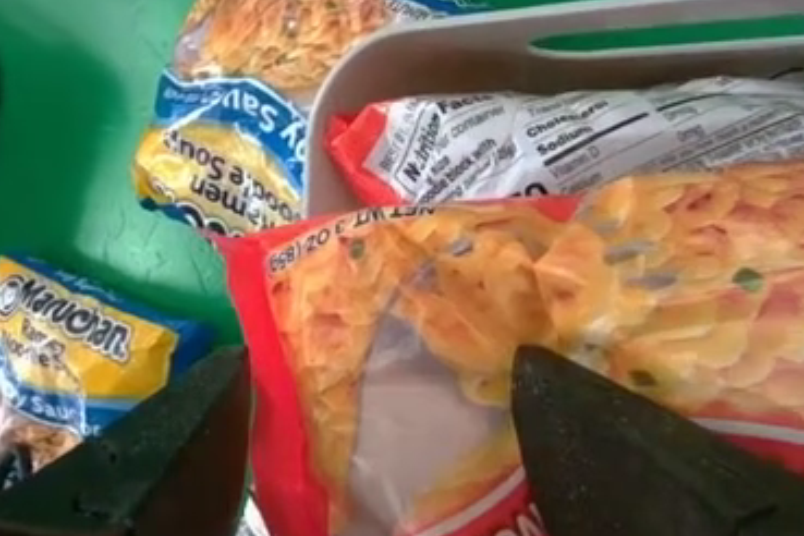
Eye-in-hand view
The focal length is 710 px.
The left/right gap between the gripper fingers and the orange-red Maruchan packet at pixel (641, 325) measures 4 cm to the right.
